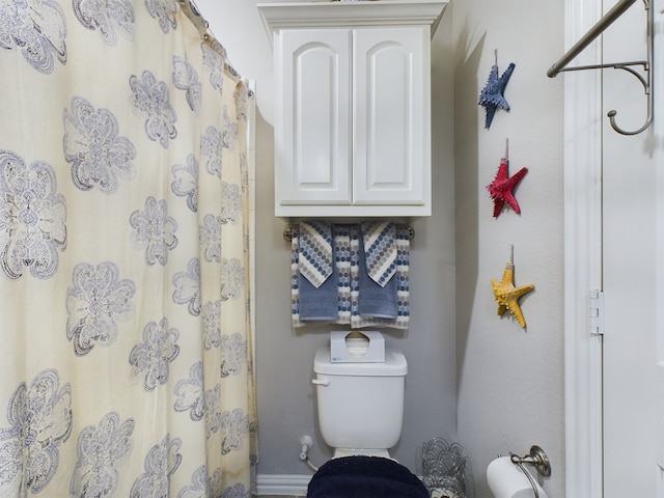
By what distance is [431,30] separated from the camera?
46.6 inches

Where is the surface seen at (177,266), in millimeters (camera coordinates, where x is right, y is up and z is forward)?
(-417, -46, 835)

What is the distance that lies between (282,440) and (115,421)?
1.02 meters

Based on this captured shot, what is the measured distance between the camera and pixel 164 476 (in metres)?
0.76

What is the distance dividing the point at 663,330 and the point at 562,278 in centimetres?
24

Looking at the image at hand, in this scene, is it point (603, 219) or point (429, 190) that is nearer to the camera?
point (603, 219)

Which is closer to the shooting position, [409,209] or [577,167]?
[577,167]

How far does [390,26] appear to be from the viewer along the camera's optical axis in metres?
1.15

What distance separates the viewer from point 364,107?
1164 mm

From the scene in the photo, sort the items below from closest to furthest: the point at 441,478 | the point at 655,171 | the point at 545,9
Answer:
the point at 655,171
the point at 545,9
the point at 441,478

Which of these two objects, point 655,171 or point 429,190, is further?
point 429,190

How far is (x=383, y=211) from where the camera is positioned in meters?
1.19

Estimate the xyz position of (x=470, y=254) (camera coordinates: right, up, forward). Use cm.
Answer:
(59, -2, 131)

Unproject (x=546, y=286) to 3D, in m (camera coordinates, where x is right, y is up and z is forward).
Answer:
(0.58, -0.10, 0.83)

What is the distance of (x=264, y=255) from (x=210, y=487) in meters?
0.91

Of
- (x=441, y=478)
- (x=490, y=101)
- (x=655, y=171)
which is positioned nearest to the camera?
(x=655, y=171)

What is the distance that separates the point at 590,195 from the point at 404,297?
813 mm

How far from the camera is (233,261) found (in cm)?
125

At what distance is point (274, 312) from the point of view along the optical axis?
1.51m

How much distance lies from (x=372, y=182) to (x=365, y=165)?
2.7 inches

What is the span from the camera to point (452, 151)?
147 centimetres

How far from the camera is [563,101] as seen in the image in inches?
29.8

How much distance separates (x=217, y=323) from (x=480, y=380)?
3.33ft
